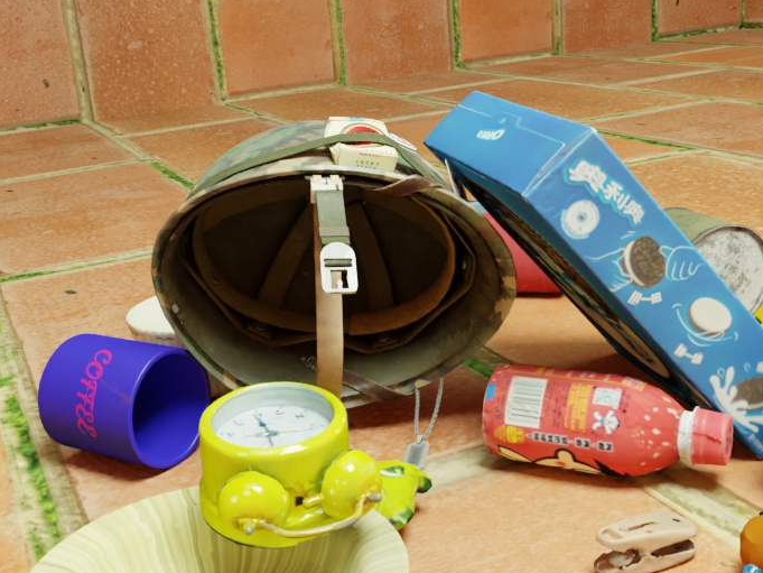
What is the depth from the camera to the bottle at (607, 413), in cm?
60.9
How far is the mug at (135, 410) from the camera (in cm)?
70.4
